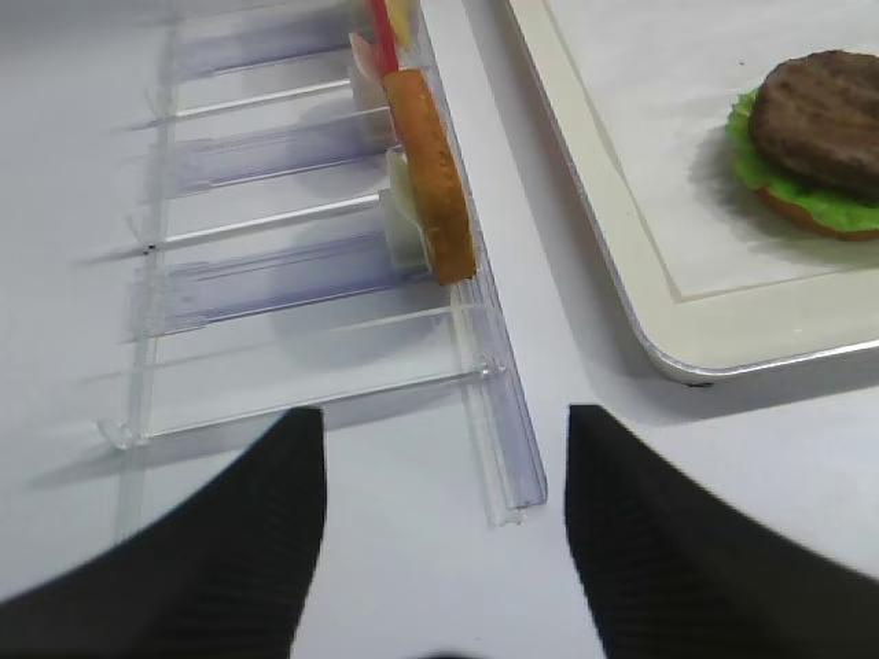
How far off is the meat patty from whoever took this picture?
A. 326 mm
B. 45 mm
C. 169 mm
D. 87 mm
A.

Lateral offset, tool tip to the meat patty?
A. 181 mm to the left
B. 181 mm to the right
B.

Vertically, in the tool's frame, how far is it from the tool tip's line to the meat patty?
A. 36 mm up
B. 36 mm down
A.

